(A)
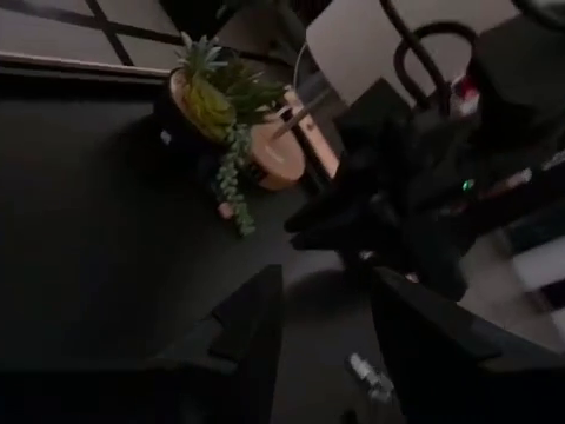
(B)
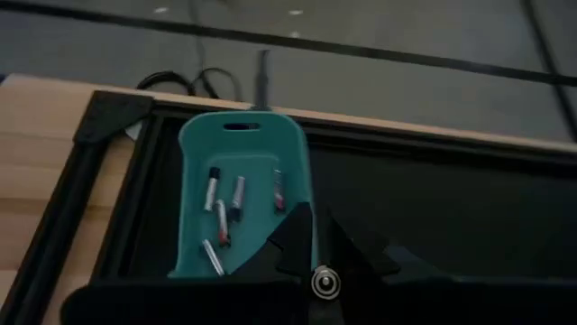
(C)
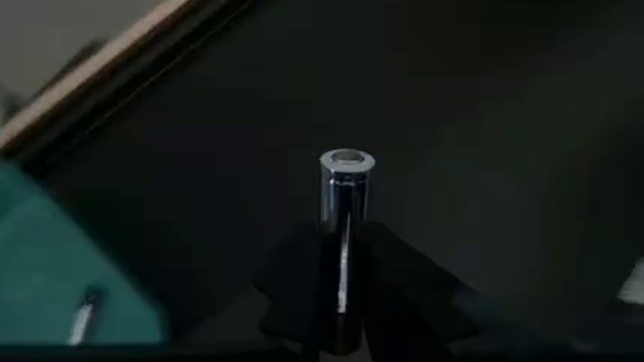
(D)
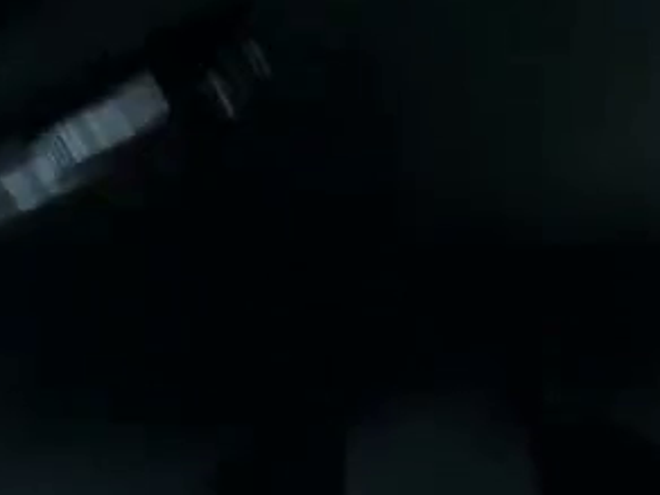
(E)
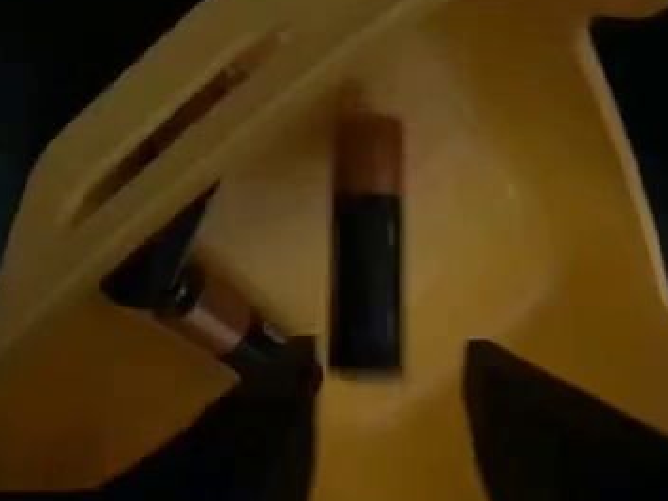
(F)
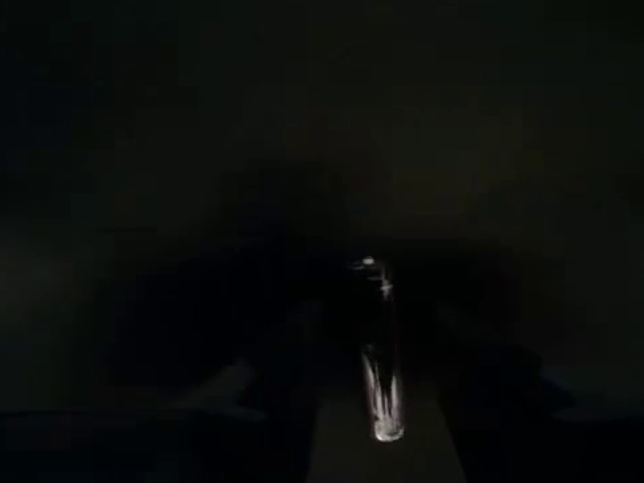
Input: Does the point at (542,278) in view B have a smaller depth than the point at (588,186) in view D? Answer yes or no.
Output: No.
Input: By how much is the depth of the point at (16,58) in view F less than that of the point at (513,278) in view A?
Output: 452 cm.
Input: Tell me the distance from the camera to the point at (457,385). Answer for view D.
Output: 10 cm.
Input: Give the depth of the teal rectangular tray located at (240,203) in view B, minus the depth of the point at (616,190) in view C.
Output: -4 cm.
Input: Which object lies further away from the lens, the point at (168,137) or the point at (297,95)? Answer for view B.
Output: The point at (297,95).
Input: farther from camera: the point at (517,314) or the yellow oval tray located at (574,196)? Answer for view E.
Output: The point at (517,314).
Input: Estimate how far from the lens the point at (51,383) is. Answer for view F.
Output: 10 cm.
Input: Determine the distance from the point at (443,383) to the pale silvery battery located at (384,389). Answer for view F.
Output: 2 cm.
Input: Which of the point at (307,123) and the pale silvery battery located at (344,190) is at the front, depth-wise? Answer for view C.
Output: The pale silvery battery located at (344,190).
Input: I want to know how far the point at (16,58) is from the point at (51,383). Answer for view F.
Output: 7 cm.
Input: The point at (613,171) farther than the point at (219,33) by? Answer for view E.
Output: 3 cm.
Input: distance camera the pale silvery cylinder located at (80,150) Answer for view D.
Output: 9 cm.
